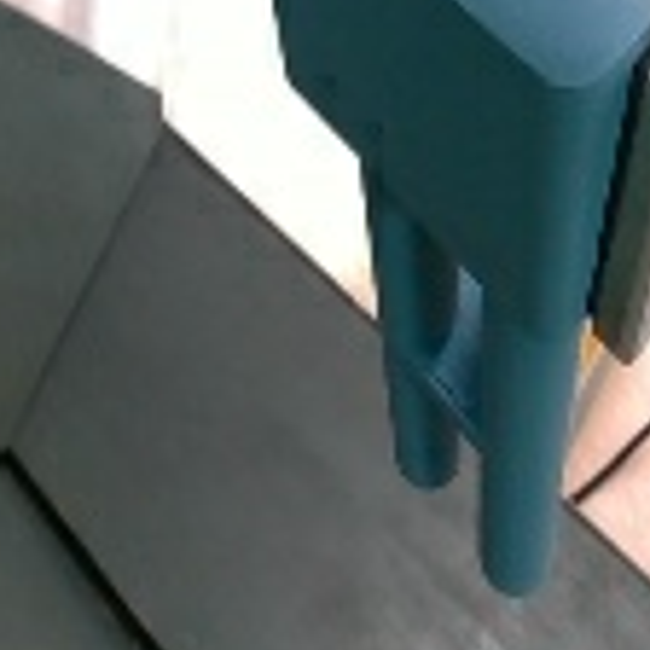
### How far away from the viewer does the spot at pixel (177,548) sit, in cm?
Around 49.3 cm.

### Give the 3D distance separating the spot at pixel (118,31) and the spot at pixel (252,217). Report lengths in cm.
Around 29.9 cm.

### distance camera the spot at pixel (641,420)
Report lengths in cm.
Around 58.4 cm.

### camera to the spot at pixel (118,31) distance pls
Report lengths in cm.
Around 84.2 cm.

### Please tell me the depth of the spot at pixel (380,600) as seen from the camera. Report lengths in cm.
Around 47.6 cm.

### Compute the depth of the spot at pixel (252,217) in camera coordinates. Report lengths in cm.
Around 61.9 cm.

